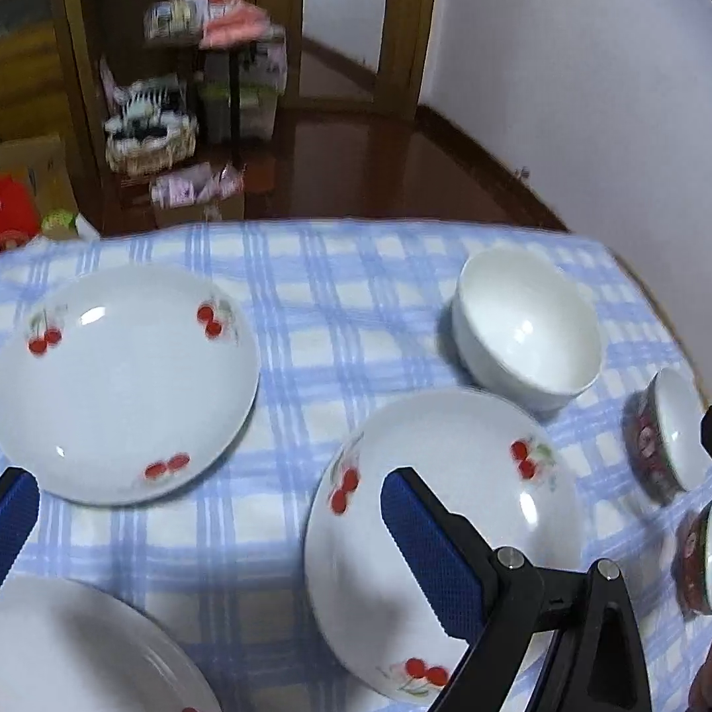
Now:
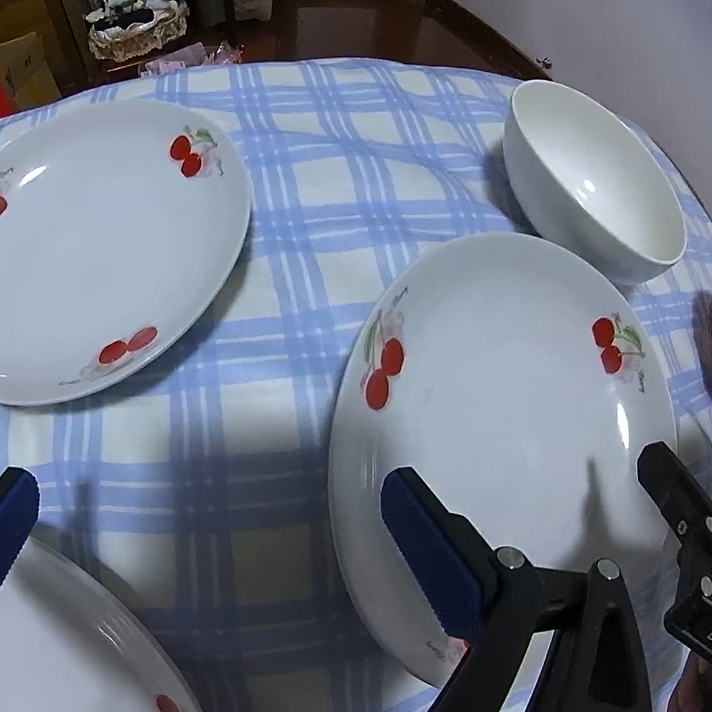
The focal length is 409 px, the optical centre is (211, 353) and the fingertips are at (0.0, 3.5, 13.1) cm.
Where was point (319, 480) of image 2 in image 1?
[299, 562]
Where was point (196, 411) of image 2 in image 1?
[216, 513]
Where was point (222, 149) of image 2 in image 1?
[238, 321]
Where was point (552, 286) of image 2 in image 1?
[477, 421]
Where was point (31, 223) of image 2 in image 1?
[83, 357]
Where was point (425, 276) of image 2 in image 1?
[378, 422]
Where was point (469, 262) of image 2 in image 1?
[412, 410]
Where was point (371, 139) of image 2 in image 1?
[350, 307]
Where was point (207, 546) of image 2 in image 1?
[222, 603]
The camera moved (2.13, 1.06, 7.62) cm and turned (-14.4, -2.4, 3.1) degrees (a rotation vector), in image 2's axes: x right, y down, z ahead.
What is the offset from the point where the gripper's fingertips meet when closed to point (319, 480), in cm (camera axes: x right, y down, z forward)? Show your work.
In image 1: (299, 562)
Lens distortion: too large to triangulate
Depth ≈ 14.3 cm
Right of the camera ≈ 4.0 cm
Down from the camera ≈ 4.7 cm
From the fingertips = (right, down, depth) − fingertips = (4.0, 4.7, 14.3) − (0.0, 3.5, 13.1) = (4.0, 1.2, 1.2) cm
Is that point where the fingertips would close? maybe
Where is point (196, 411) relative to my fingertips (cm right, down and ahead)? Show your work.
In image 1: (216, 513)
Lens distortion: small
Without the rotation = (216, 513) rotated by (14.4, 2.4, -3.1) degrees = (238, 402)
Disparity in x = 238 − 196 = 42 px
Pixels from centre = 238 − 211 = 27 px
Depth = (focal length × move right − pixels from centre × move ahead) ÷ disparity = (409 × 2.13 − 27 × 7.62) ÷ 42 = (871.17 − 205.74) ÷ 42 = 665.43 ÷ 42 = 15.8 cm
Right of the camera = (x − centre x) × depth ÷ focal length = (196 − 211) × 15.8 ÷ 409 = -0.6 cm
Down from the camera = (y − centre y) × depth ÷ focal length = (411 − 353) × 15.8 ÷ 409 = 2.2 cm
From the fingertips = (right, down, depth) − fingertips = (-0.6, 2.2, 15.8) − (0.0, 3.5, 13.1) = (-0.6, -1.3, 2.7) cm
Is that point where the fingertips would close? no
